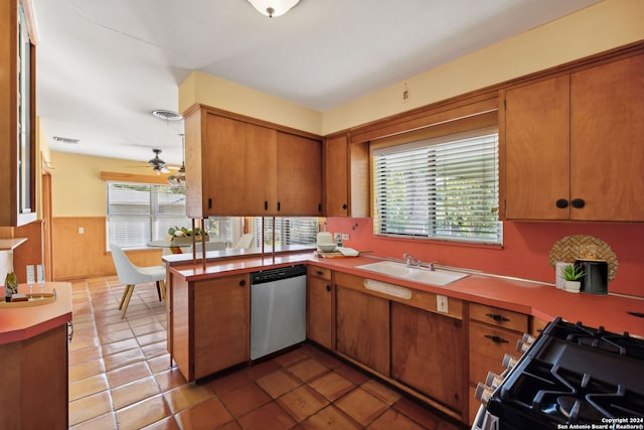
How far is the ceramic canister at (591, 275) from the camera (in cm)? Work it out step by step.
Edge pixels: (591, 260), (591, 294)
True size ≈ 20.0 cm
Size in the image = 294 - 260 = 34 px
Focal length ≈ 280 px
Distance from the camera = focal length × true size / size in the image = 280 × 20.0 / 34 = 164.7 cm
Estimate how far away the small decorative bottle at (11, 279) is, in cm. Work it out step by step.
Edge pixels: (10, 250), (10, 301)
True size ≈ 28.4 cm
Size in the image = 301 - 250 = 51 px
Distance from the camera = focal length × true size / size in the image = 280 × 28.4 / 51 = 155.9 cm
